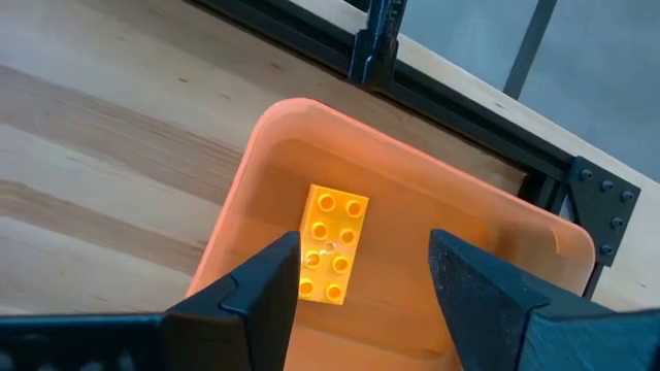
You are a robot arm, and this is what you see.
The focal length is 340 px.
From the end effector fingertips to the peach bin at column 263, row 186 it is 10.6 cm.
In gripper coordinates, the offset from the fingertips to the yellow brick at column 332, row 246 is 1.3 cm to the left, 4.2 cm down and 6.7 cm forward.
